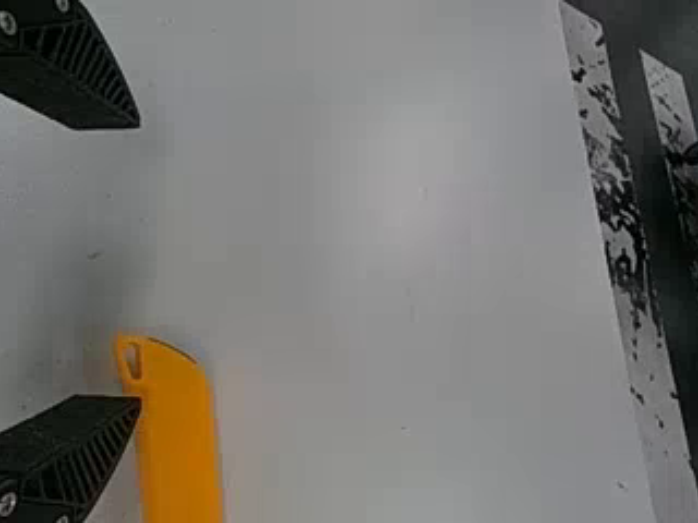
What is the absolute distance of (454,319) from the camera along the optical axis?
30.5 centimetres

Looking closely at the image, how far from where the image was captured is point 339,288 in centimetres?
26.4

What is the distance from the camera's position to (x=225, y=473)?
0.205 metres

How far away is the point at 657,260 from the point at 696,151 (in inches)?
36.09

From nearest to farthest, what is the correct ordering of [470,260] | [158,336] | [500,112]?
[158,336]
[470,260]
[500,112]

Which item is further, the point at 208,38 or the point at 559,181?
the point at 559,181

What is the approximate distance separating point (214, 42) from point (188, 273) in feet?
0.453

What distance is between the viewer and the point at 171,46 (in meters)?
0.248

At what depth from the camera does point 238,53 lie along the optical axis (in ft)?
0.889

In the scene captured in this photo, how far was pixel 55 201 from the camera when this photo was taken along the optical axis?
0.196 m

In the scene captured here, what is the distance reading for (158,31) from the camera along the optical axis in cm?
24.5

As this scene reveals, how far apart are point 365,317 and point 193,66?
0.551ft

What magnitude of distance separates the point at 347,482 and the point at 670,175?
2.662 m

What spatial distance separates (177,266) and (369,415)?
0.126 metres

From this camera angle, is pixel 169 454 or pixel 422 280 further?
pixel 422 280

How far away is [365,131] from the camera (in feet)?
1.013

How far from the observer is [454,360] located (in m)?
0.295

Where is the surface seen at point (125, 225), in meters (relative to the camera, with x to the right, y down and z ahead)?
(-0.102, -0.017, 0.209)

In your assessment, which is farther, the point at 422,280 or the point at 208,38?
the point at 422,280

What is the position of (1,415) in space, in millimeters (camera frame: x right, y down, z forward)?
(-130, 57, 166)

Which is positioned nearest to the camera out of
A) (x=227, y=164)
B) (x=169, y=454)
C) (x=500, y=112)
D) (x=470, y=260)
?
(x=169, y=454)

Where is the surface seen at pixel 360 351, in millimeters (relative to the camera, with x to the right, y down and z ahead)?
(6, 49, 261)

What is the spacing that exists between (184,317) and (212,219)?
0.052 m
